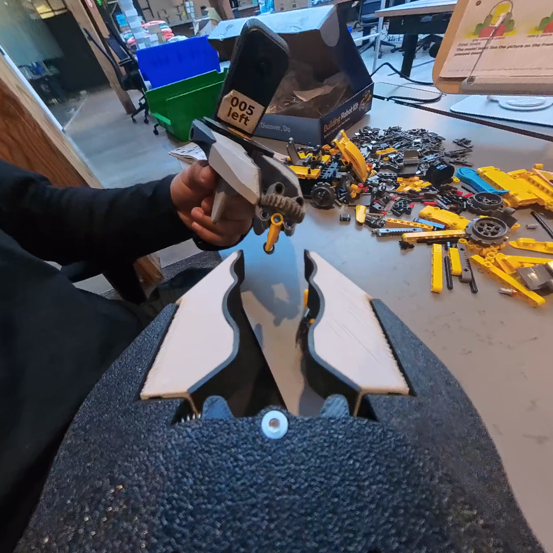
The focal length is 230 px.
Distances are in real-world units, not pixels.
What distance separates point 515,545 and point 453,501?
11 millimetres

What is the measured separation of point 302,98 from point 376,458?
594mm

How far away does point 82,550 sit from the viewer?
0.118 ft

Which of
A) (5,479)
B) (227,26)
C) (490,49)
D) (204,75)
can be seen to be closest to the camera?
(5,479)

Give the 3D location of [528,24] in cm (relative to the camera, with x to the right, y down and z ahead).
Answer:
(40.9, -40.8, 37.6)

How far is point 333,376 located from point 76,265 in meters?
0.47

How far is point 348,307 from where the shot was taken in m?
0.09

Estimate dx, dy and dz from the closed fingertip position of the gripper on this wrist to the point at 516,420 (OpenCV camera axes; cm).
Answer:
(17.4, 11.8, 1.5)

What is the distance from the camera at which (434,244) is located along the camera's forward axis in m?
0.28

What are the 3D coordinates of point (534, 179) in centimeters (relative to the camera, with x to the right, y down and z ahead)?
(34.1, -12.9, 30.7)

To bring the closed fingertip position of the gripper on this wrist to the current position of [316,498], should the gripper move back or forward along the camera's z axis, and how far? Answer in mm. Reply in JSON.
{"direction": "back", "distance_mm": 111}

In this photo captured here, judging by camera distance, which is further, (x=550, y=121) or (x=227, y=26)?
(x=227, y=26)

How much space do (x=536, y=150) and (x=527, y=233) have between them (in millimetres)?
230

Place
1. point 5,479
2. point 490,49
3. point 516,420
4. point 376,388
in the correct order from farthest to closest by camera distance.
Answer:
1. point 490,49
2. point 516,420
3. point 5,479
4. point 376,388

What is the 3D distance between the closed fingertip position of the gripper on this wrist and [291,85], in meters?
0.59

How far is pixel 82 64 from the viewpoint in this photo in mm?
4643

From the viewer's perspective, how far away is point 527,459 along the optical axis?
6.06 inches

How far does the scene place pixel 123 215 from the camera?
290 mm

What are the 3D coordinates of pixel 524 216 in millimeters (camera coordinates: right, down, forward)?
(314, -76, 293)

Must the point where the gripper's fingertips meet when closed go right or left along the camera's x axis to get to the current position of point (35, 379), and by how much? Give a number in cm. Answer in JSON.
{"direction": "left", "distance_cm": 17.5}

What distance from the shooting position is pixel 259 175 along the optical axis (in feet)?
0.47

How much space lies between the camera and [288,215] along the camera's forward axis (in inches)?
5.45

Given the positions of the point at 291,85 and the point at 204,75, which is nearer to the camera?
the point at 291,85

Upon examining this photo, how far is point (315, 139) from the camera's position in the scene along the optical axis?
0.50 meters

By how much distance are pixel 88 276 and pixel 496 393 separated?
1.744 feet

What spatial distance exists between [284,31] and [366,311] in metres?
0.55

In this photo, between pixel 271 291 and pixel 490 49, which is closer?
pixel 271 291
